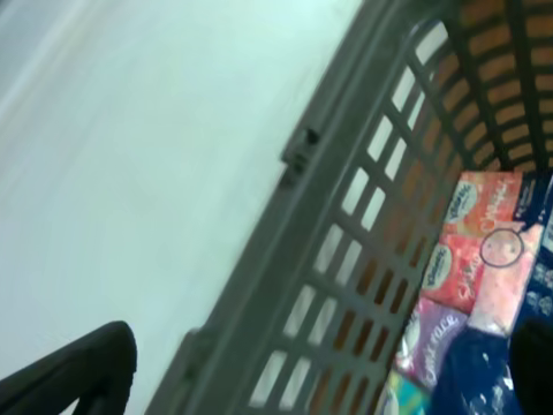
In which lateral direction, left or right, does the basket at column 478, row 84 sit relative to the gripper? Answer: right
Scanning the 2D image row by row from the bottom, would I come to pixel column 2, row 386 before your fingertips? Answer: yes
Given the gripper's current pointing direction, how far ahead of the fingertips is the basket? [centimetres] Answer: 20.8
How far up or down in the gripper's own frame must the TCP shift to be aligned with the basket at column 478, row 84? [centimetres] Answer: up: 3.4
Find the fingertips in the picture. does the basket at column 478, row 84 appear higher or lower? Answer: higher
